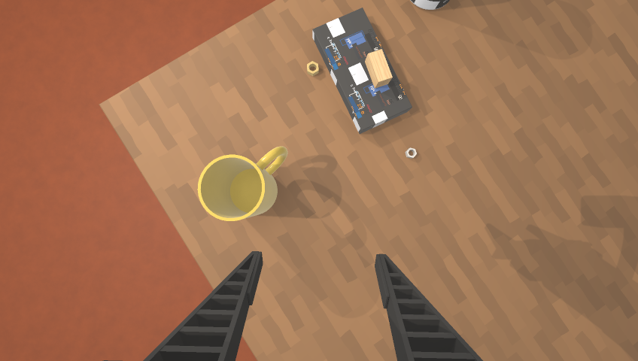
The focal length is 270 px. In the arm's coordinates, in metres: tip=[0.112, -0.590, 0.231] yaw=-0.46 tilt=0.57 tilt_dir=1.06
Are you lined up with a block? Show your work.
Block: pixel (378, 68)
Where the gripper would land: (313, 216)
Gap right in the picture ≈ 0.079 m
Gap up in the picture ≈ 0.192 m
Picture right, in the arm's axes = (cos(yaw), sin(yaw)) = (cos(-0.46), sin(-0.46)) = (0.896, -0.444)
Picture up, in the arm's axes = (-sin(yaw), cos(yaw)) = (0.444, 0.896)
Move = gap right · picture right + gap up · picture up = 0.079 · (0.896, -0.444) + 0.192 · (0.444, 0.896) = (0.156, 0.137) m
Goal = tip + move = (0.112, -0.590) + (0.156, 0.137) = (0.268, -0.453) m
Length of the move = √(0.156² + 0.137²) = 0.208 m
Lined up (within 0.02 m)? 0.208 ≥ 0.02, so no
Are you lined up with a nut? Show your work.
Nut: pixel (414, 153)
Where the gripper would land: (313, 216)
Gap right in the picture ≈ 0.140 m
Gap up in the picture ≈ 0.092 m
Picture right, in the arm's axes = (cos(yaw), sin(yaw)) = (cos(-0.46), sin(-0.46)) = (0.896, -0.444)
Picture up, in the arm's axes = (-sin(yaw), cos(yaw)) = (0.444, 0.896)
Move = gap right · picture right + gap up · picture up = 0.140 · (0.896, -0.444) + 0.092 · (0.444, 0.896) = (0.166, 0.020) m
Goal = tip + move = (0.112, -0.590) + (0.166, 0.020) = (0.278, -0.570) m
Length of the move = √(0.166² + 0.020²) = 0.167 m
Lined up (within 0.02 m)? 0.167 ≥ 0.02, so no
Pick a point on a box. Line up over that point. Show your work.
Box: pixel (353, 74)
Where the gripper would land: (313, 216)
Gap right in the picture ≈ 0.050 m
Gap up in the picture ≈ 0.194 m
Picture right, in the arm's axes = (cos(yaw), sin(yaw)) = (cos(-0.46), sin(-0.46)) = (0.896, -0.444)
Picture up, in the arm's axes = (-sin(yaw), cos(yaw)) = (0.444, 0.896)
Move = gap right · picture right + gap up · picture up = 0.050 · (0.896, -0.444) + 0.194 · (0.444, 0.896) = (0.131, 0.152) m
Goal = tip + move = (0.112, -0.590) + (0.131, 0.152) = (0.243, -0.438) m
Length of the move = √(0.131² + 0.152²) = 0.201 m
Lined up before the move (within 0.02 m)? 0.201 ≥ 0.02, so no
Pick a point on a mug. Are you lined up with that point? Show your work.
Mug: pixel (240, 185)
Where the gripper would land: (313, 216)
Gap right in the picture ≈ -0.100 m
Gap up in the picture ≈ 0.041 m
Picture right, in the arm's axes = (cos(yaw), sin(yaw)) = (cos(-0.46), sin(-0.46)) = (0.896, -0.444)
Picture up, in the arm's axes = (-sin(yaw), cos(yaw)) = (0.444, 0.896)
Move = gap right · picture right + gap up · picture up = -0.100 · (0.896, -0.444) + 0.041 · (0.444, 0.896) = (-0.071, 0.081) m
Goal = tip + move = (0.112, -0.590) + (-0.071, 0.081) = (0.041, -0.509) m
Length of the move = √((-0.071)² + 0.081²) = 0.108 m
Lined up (within 0.02 m)? 0.108 ≥ 0.02, so no
